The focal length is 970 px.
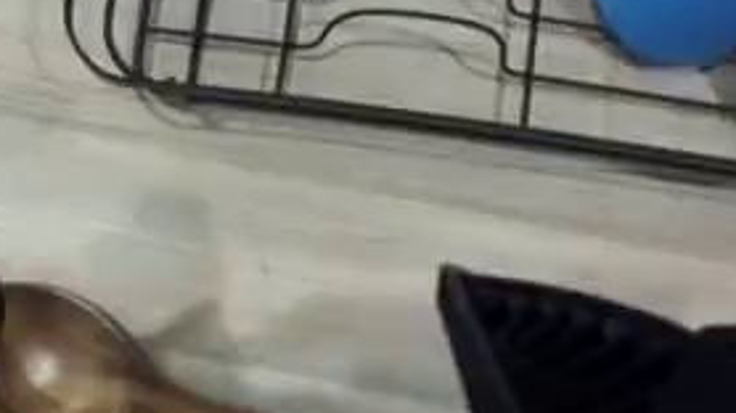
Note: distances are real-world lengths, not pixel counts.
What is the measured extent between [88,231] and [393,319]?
14.3cm

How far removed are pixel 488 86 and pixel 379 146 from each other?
0.188 feet

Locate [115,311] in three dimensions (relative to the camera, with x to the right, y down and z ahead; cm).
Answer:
(-11.4, 4.7, 42.5)

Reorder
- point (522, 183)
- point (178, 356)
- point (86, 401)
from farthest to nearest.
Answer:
point (522, 183) > point (178, 356) > point (86, 401)

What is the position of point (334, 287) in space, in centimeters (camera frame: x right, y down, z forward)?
(-1.6, 3.6, 44.0)

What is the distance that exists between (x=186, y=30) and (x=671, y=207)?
9.20 inches

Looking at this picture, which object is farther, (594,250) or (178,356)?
(594,250)

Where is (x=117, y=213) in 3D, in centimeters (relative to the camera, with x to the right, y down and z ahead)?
(-11.4, 0.3, 43.1)

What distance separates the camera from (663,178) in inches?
18.30

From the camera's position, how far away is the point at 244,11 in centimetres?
44.7

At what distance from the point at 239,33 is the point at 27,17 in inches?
3.93

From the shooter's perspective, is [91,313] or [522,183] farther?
[522,183]

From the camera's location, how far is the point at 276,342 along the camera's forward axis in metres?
0.433

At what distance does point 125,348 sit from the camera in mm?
409

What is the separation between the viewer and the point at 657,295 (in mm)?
457

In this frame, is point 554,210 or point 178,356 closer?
point 178,356

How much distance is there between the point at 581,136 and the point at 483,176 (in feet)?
0.147

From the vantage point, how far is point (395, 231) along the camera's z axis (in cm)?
44.6

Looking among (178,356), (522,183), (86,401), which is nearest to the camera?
(86,401)

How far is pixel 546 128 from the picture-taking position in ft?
1.510

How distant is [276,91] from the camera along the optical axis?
438 mm

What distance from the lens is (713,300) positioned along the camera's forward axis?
1.512 feet

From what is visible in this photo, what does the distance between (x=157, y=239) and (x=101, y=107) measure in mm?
67
